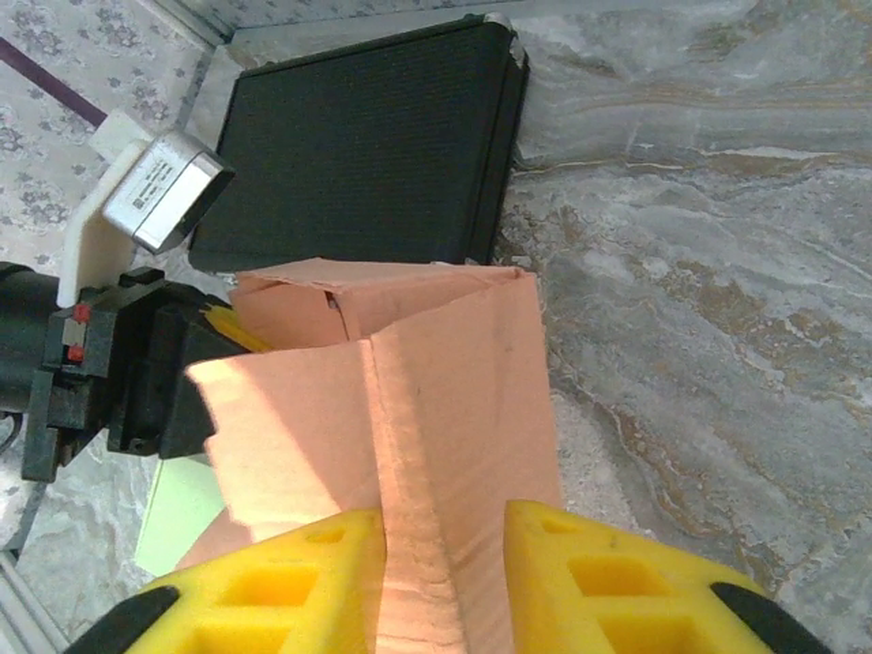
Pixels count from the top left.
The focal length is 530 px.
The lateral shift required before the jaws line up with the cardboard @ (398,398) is 0.007 m to the left.
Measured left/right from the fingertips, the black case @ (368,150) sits 0.052 m to the left.
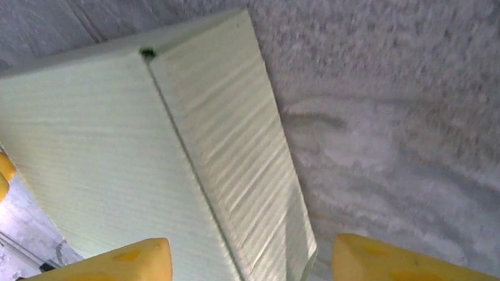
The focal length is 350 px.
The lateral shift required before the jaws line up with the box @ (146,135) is 0.029 m to the left.
